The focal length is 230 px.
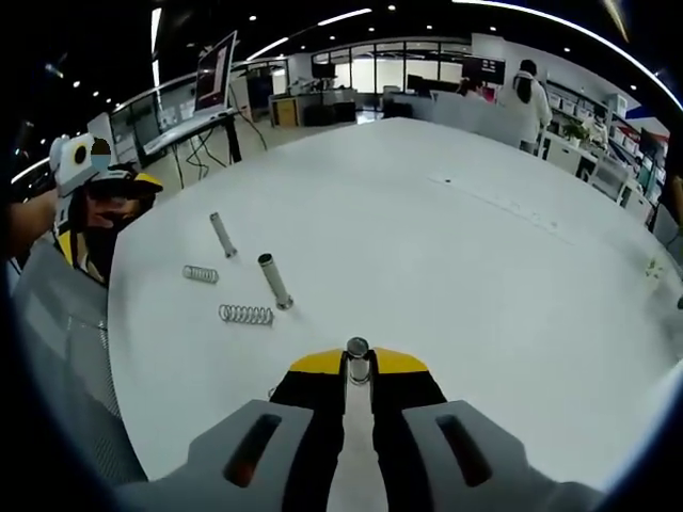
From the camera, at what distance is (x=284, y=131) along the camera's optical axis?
4.200 metres

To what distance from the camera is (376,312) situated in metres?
0.186

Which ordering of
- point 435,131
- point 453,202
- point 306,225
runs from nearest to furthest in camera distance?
point 306,225 < point 453,202 < point 435,131

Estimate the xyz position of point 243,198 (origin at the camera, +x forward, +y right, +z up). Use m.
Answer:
(0.360, -0.187, 0.095)

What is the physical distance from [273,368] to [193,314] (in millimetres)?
111

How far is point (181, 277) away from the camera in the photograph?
0.224 meters

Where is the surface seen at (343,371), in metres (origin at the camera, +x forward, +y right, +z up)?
(0.083, -0.003, -0.049)

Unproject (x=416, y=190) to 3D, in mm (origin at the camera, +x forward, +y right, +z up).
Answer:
(348, 108, 102)

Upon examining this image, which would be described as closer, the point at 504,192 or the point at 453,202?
the point at 453,202

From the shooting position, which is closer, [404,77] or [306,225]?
[306,225]

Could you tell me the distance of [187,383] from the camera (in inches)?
5.13

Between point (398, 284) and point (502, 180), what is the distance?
0.390 metres

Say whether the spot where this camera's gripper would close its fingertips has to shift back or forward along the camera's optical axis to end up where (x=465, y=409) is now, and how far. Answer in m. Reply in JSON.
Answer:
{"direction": "back", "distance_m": 0.076}

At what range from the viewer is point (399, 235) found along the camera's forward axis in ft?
0.860

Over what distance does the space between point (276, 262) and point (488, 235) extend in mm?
264

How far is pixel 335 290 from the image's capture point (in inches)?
8.11

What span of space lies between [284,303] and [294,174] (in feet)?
1.019

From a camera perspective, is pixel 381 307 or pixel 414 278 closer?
pixel 381 307

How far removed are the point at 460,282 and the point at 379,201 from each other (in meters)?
0.174

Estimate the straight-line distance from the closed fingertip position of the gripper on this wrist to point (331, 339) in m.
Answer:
0.048

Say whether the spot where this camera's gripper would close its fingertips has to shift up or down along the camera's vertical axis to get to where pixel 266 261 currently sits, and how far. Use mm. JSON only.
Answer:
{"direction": "up", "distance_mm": 55}

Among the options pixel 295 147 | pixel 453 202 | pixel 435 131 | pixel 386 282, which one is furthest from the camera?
pixel 435 131

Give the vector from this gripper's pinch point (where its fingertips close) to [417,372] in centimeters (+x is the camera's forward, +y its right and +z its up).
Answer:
(-4.7, 2.3, 1.4)

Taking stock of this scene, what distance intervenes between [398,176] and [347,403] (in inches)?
14.46

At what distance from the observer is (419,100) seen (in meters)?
3.617

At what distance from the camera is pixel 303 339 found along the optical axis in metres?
0.169

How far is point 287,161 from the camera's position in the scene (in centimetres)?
49.1
